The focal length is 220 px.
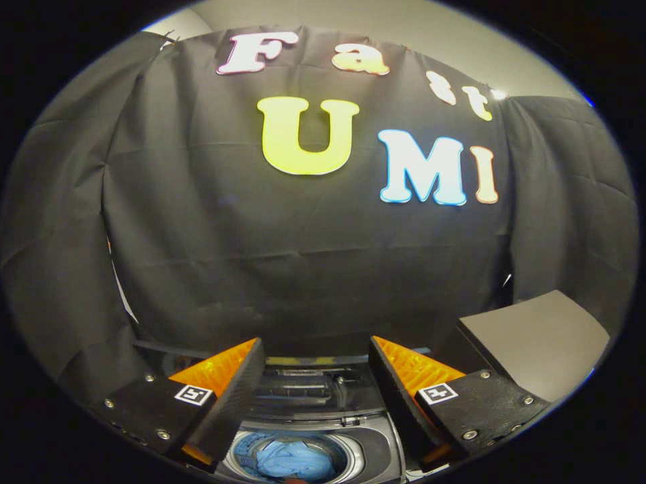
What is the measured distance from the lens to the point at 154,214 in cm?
50.0

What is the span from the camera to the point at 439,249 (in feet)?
2.53

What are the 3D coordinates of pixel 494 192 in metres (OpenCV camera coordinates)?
(0.788, -0.273, 0.765)

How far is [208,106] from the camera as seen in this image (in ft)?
1.57

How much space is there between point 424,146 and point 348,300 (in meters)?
0.70

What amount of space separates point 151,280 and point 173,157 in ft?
1.41

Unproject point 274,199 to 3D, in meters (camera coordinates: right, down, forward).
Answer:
(-0.143, -0.146, 0.630)

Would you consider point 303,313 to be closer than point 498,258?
Yes

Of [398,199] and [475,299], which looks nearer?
[398,199]

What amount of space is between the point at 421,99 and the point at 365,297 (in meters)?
0.92

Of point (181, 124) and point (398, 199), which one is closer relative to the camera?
point (181, 124)

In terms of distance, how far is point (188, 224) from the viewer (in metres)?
0.56

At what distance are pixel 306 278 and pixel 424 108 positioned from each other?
2.861ft

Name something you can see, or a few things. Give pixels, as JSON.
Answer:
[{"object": "clothes", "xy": [293, 458]}, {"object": "washing machine", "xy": [373, 448]}]

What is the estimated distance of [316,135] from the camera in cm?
61.6

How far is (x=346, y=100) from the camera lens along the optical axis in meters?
0.60

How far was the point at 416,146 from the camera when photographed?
67.2 cm

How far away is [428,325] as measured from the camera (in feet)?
2.75
